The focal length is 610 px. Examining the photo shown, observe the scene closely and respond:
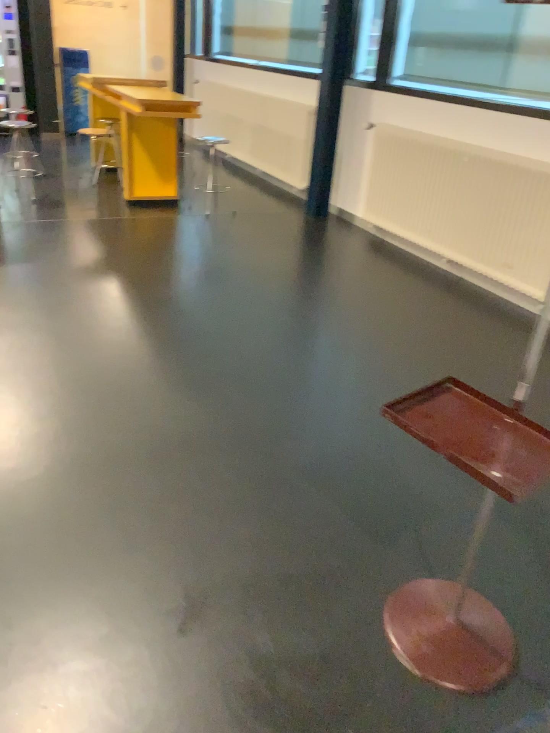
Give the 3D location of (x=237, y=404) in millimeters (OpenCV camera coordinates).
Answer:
(-151, 189, 2543)

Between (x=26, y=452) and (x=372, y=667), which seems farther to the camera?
(x=26, y=452)

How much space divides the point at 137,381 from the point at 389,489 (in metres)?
1.18

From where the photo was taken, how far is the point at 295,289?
12.4ft

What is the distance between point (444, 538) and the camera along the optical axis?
76.1 inches

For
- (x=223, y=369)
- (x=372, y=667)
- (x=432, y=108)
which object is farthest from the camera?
(x=432, y=108)

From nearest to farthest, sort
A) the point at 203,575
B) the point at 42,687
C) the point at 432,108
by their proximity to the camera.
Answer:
the point at 42,687 → the point at 203,575 → the point at 432,108

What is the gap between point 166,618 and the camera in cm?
158

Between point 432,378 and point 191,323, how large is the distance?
1264 mm

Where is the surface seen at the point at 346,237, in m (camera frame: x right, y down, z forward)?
(0.59, -0.97, 4.90)

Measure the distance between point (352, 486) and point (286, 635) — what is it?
0.66m

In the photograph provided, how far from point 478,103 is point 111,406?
123 inches

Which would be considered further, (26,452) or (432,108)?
(432,108)

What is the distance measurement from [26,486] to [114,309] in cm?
149

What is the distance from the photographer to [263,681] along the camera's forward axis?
1.44 meters

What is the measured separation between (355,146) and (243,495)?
377 cm

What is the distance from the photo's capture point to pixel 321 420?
2.47 m

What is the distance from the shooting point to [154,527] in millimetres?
1867

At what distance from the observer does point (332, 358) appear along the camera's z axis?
298 cm

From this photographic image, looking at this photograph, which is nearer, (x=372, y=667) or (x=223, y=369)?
(x=372, y=667)

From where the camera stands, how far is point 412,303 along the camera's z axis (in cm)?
374

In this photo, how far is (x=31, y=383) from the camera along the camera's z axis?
8.39 feet

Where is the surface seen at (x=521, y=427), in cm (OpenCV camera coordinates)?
(51, 14, 126)
